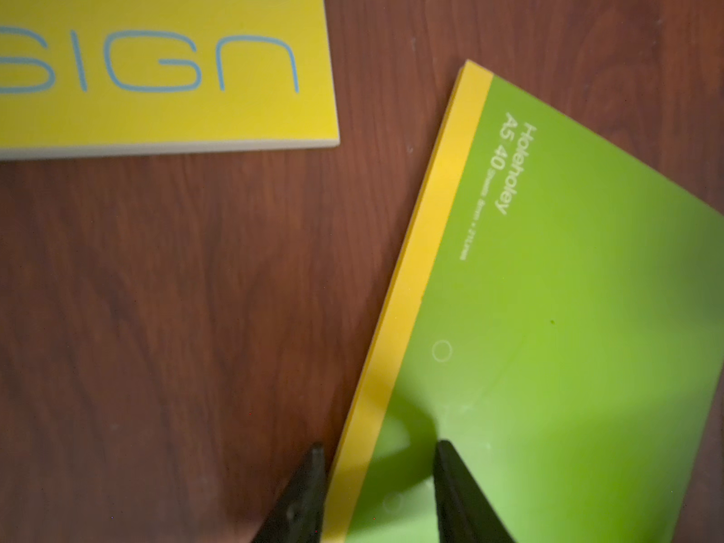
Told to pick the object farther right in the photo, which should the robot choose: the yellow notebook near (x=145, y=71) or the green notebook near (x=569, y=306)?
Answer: the green notebook
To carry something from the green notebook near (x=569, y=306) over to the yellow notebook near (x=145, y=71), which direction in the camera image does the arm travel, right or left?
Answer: left
